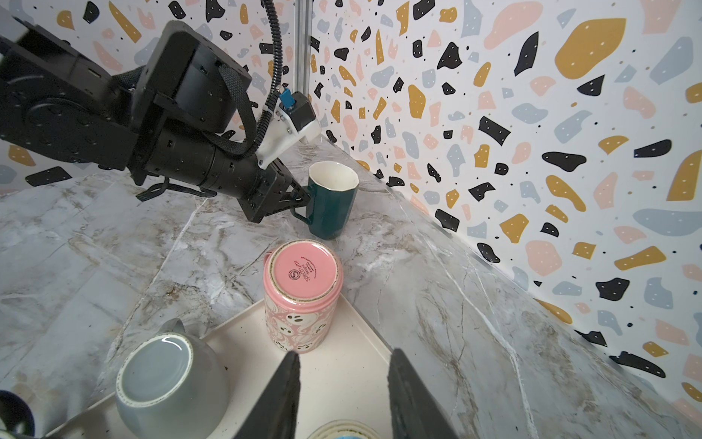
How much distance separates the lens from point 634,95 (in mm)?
317

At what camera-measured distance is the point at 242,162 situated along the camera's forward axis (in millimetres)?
280

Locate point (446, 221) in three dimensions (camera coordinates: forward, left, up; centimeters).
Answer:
(56.6, -21.1, -0.3)

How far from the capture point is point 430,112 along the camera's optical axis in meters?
0.506

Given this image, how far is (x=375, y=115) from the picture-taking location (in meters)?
0.603

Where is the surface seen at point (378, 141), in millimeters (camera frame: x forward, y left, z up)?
(625, -67, 180)

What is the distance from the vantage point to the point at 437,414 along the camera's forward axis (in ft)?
0.213

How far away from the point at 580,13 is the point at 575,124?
126 mm

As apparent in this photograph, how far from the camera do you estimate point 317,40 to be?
25.52 inches

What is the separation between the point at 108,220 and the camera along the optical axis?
41.0 centimetres

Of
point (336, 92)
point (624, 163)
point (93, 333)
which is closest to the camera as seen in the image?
point (93, 333)

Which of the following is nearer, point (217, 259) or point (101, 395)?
point (101, 395)

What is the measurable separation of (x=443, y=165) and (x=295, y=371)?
1.674 ft

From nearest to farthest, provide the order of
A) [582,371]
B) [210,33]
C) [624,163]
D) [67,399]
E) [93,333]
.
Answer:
[67,399] < [93,333] < [624,163] < [582,371] < [210,33]

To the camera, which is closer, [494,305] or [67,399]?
[67,399]

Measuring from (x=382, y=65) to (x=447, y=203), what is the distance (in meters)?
0.310

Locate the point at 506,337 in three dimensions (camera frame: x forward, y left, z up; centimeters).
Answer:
(39.5, -23.8, -16.9)

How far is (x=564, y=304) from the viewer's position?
451 millimetres

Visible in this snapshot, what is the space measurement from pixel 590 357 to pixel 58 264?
79.4 cm

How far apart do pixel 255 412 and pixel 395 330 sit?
333mm

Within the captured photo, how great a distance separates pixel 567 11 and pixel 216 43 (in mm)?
633

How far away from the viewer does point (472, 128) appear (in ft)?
1.513

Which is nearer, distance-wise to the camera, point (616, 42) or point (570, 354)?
point (616, 42)
